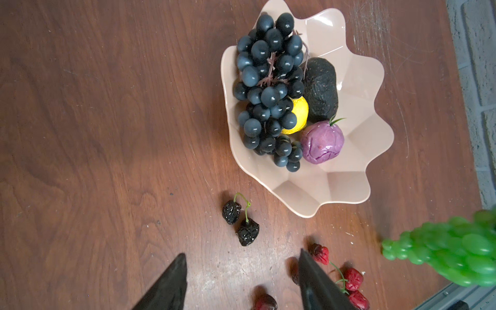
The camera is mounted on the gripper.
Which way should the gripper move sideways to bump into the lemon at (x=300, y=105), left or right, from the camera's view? right
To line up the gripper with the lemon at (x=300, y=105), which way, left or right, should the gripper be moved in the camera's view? right
